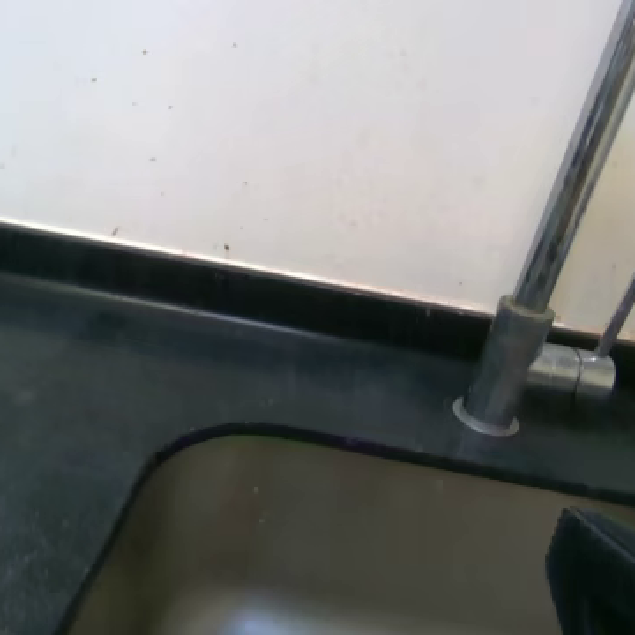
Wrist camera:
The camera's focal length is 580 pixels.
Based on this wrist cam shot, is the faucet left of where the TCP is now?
no
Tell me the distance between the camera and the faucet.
39.3 cm, roughly.
